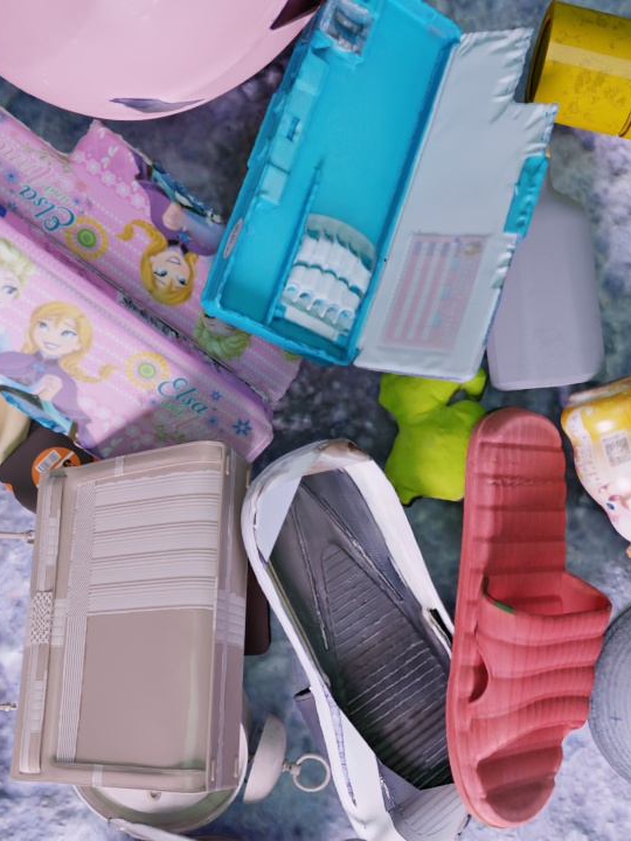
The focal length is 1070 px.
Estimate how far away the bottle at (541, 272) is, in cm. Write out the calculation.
Edge pixels: (544, 181), (558, 387)
Actual span across the line of sight ≈ 12.8 cm
Span in the image = √((558 − 544)² + (387 − 181)²) = 206 px
Distance = focal length × actual span / span in the image = 1070 × 12.8 / 206 = 66.5 cm
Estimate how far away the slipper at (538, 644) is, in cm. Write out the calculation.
Edge pixels: (546, 416), (509, 827)
Actual span across the line of sight ≈ 24.5 cm
Span in the image = √((546 − 509)² + (827 − 416)²) = 413 px
Distance = focal length × actual span / span in the image = 1070 × 24.5 / 413 = 63.5 cm
